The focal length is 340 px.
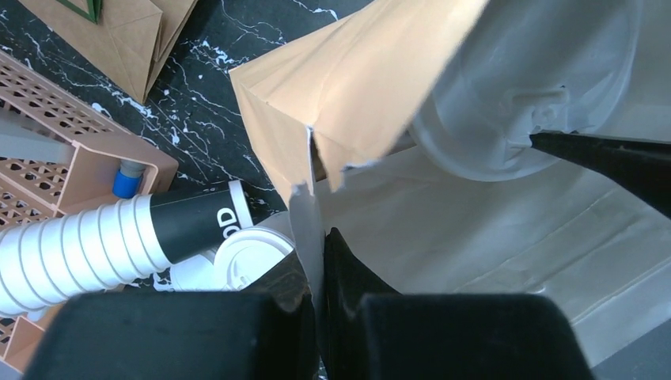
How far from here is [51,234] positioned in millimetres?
319

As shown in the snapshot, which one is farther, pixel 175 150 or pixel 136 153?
pixel 175 150

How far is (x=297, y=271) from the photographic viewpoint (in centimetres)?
9.3

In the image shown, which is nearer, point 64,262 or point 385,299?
point 385,299

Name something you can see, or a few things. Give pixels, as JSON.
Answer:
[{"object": "paper bag", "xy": [356, 80]}]

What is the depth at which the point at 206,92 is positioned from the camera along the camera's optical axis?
1.314ft

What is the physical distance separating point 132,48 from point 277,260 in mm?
270

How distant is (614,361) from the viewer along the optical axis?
39.8cm

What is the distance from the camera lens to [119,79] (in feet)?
1.261

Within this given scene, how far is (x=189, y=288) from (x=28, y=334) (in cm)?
23.2

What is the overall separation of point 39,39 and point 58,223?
25.7 centimetres

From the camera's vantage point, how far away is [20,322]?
1.365 feet

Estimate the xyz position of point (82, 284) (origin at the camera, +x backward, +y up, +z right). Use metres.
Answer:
(-0.327, -0.088, -0.238)

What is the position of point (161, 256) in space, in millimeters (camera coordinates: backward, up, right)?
(-345, -64, -170)

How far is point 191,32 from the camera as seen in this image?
38.7cm

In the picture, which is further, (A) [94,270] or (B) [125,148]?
(B) [125,148]

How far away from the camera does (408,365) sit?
0.097 ft
